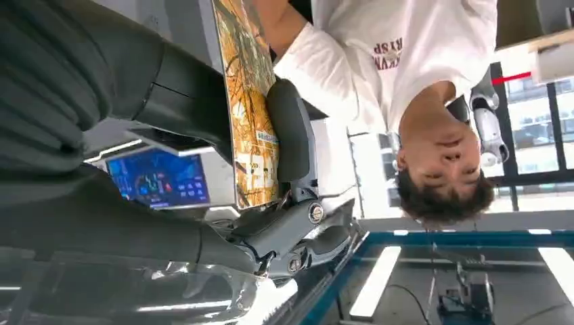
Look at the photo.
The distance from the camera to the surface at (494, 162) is 147 cm.
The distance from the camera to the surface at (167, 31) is 115 cm.
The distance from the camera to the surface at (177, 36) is 117 cm.
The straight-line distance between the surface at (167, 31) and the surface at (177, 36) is 4 cm.
